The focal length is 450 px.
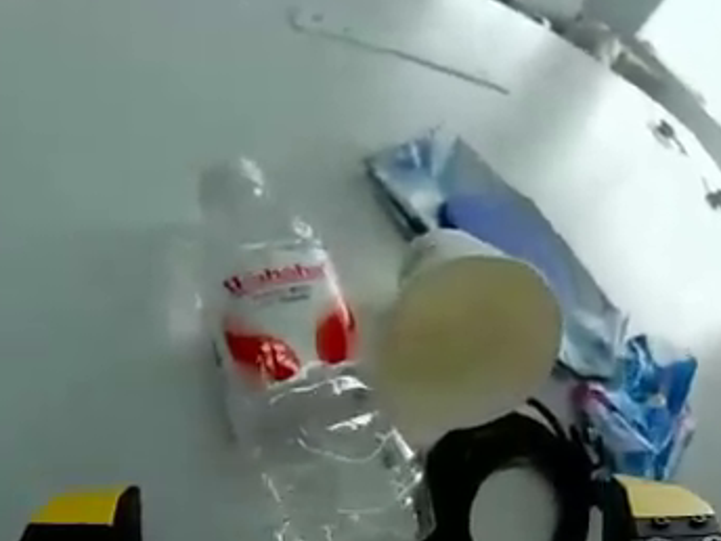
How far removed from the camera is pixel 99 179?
210 millimetres

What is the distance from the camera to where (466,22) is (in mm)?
681

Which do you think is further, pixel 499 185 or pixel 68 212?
pixel 499 185

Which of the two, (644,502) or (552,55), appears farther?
(552,55)

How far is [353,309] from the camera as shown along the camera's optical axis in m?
0.227

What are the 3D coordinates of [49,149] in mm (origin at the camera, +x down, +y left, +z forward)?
(-74, 181, 206)

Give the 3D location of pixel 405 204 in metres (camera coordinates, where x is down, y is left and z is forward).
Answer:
(-0.041, -0.028, 0.274)

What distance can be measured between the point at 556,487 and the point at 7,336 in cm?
28.4

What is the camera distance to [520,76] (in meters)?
0.605

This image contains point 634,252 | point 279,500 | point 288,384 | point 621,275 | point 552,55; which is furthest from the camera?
point 552,55

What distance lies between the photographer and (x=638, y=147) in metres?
0.719

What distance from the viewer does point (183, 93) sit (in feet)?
0.907

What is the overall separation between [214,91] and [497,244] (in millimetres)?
227

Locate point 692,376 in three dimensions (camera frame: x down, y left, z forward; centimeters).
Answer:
(7.6, -25.4, 26.3)

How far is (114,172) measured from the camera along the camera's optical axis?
0.216m

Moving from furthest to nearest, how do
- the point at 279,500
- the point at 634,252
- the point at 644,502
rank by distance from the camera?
the point at 634,252, the point at 279,500, the point at 644,502

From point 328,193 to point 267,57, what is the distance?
0.166 m

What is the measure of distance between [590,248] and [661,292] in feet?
0.411

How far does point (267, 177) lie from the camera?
0.259 meters

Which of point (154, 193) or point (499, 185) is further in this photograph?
point (499, 185)

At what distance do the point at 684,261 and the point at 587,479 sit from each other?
458 mm

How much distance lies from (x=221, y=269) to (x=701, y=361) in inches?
18.94

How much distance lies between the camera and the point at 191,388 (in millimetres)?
170
